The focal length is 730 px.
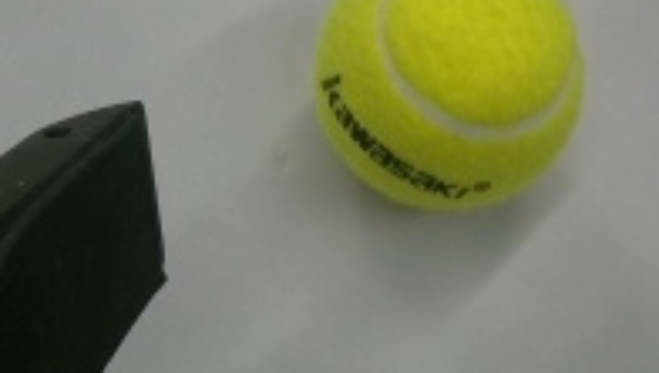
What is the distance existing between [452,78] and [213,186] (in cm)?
7.6

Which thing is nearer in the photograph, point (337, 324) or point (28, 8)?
point (337, 324)

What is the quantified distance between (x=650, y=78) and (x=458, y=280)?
10.3cm

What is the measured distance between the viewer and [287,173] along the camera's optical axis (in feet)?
0.658

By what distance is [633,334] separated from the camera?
0.194 m

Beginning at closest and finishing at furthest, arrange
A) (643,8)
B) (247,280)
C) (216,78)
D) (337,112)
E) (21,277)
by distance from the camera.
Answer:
(21,277)
(337,112)
(247,280)
(216,78)
(643,8)

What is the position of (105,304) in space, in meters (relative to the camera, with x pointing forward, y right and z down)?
(0.088, -0.025, 0.013)

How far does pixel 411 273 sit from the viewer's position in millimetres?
193

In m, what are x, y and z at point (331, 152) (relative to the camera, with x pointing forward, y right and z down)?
(0.204, 0.001, -0.010)

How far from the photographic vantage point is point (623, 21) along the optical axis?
0.240 meters

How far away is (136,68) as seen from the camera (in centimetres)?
20.8

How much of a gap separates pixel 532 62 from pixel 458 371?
81 millimetres

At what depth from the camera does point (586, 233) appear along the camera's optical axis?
20.4cm

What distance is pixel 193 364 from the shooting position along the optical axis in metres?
0.178

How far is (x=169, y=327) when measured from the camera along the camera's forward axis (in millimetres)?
180

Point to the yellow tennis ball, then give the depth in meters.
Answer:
[452,72], 0.148 meters

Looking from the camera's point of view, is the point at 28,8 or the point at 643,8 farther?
the point at 643,8

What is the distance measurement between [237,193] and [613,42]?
0.136 m
